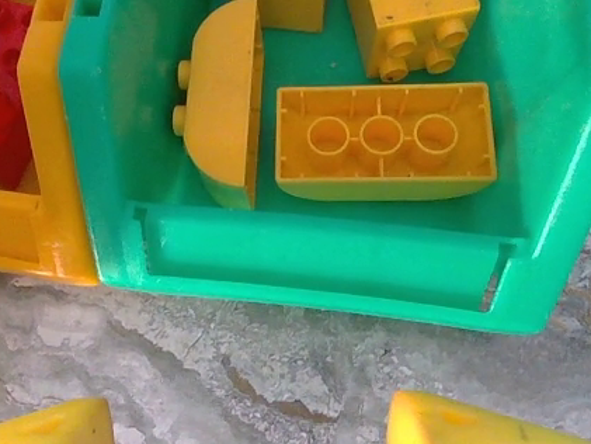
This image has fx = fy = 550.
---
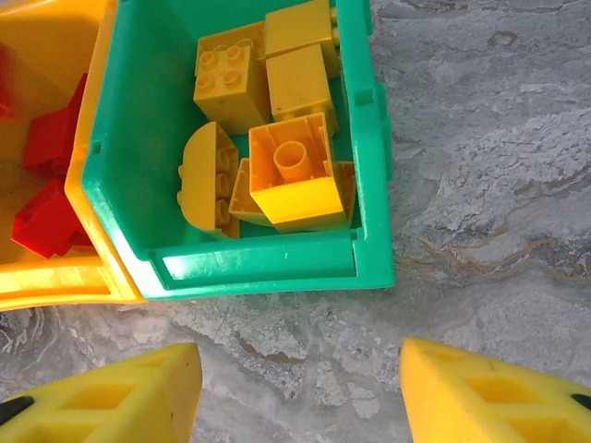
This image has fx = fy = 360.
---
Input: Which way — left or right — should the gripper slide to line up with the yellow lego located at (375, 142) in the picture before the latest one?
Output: right
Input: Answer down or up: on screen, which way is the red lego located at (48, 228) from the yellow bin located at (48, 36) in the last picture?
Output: down
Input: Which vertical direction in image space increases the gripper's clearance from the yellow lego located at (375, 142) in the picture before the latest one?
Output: down
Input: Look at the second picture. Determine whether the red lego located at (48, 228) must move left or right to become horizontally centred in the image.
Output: right
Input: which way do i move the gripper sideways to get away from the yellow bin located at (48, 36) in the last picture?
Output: right
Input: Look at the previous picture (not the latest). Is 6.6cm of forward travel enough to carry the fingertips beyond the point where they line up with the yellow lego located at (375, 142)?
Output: no
